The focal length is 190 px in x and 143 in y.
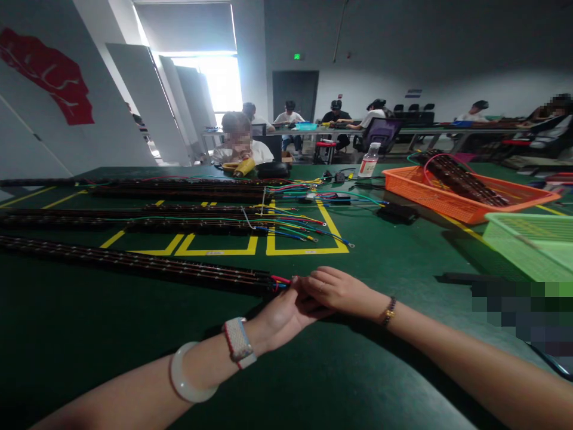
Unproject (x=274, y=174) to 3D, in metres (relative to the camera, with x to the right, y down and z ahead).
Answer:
(-0.054, -0.240, 0.829)

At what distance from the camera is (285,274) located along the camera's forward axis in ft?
1.266

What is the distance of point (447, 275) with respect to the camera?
0.382 m

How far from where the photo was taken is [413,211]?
58.0 centimetres

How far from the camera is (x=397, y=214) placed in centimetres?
59.4

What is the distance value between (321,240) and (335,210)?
0.656ft

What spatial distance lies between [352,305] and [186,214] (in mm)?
506

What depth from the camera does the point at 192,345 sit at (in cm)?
23.7

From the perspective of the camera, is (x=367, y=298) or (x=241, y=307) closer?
(x=367, y=298)

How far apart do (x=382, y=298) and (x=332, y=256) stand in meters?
0.169

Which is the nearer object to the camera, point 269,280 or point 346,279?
point 346,279

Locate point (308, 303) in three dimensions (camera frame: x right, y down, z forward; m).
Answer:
(0.035, 0.194, 0.313)

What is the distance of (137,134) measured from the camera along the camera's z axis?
146.0 cm

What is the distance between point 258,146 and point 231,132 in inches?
9.01

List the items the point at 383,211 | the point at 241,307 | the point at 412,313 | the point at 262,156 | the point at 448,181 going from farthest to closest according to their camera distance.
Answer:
1. the point at 262,156
2. the point at 448,181
3. the point at 383,211
4. the point at 241,307
5. the point at 412,313

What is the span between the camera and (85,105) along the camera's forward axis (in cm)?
111.0

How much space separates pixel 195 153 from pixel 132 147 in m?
2.087

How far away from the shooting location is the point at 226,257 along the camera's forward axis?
1.413 ft

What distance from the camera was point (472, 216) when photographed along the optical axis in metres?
0.576

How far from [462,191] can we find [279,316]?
2.705 feet

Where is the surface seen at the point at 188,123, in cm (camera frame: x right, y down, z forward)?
(-157.7, -195.1, 293.4)

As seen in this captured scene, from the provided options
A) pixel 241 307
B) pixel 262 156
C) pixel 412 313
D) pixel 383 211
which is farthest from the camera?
pixel 262 156

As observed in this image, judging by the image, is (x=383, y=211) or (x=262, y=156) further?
(x=262, y=156)
